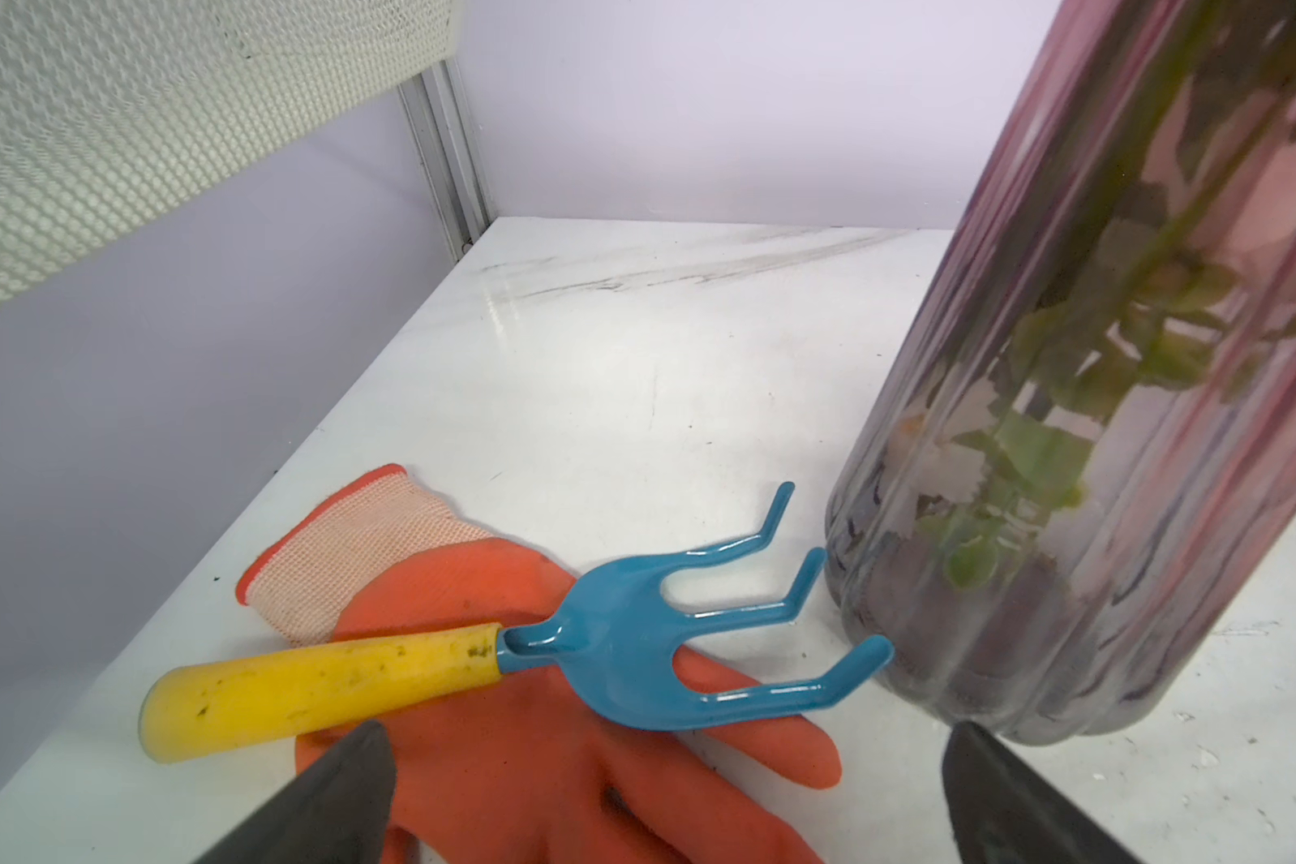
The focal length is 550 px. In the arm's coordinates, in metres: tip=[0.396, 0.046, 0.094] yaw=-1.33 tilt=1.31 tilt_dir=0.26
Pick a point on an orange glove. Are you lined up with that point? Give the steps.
Orange glove: at (594, 834)
Where the gripper would land if lowered straight down: (692, 851)
Offset right in the picture ≈ -0.025 m
Offset up in the picture ≈ 0.003 m
Picture right, in the arm's axes = (cos(yaw), sin(yaw)) = (cos(-1.33), sin(-1.33)) = (0.238, -0.971)
Picture up, in the arm's axes = (-sin(yaw), cos(yaw)) = (0.971, 0.238)
Move = offset right * picture right + offset up * picture up = -0.025 * (0.238, -0.971) + 0.003 * (0.971, 0.238) = (-0.003, 0.025) m
Goal = tip + move = (0.396, 0.046) + (-0.003, 0.025) = (0.393, 0.071) m
Length of the move = sqrt((-0.003)^2 + 0.025^2) = 0.025 m
Lined up (within 0.02 m)? 0.025 >= 0.02, so no
